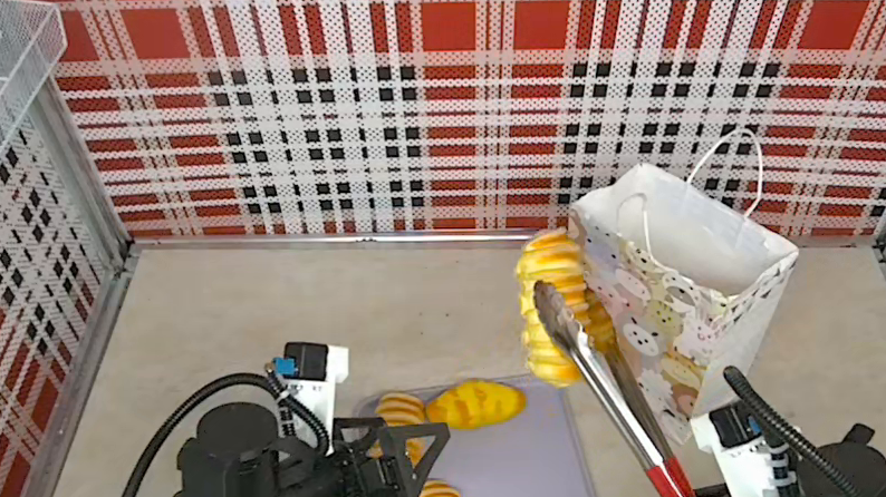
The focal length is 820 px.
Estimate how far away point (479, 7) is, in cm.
98.9
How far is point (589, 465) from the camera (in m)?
0.984
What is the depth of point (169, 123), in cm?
111.2
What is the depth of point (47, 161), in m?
1.096
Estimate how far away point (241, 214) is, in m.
1.255
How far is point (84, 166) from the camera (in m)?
1.129
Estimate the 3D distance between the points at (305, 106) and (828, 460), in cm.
81.7
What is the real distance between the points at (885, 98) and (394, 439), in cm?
85.1
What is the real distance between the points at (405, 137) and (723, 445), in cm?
69.5
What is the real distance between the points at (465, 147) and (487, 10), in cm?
21.7
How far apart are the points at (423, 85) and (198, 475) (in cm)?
68.0
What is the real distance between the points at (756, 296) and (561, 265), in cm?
25.0
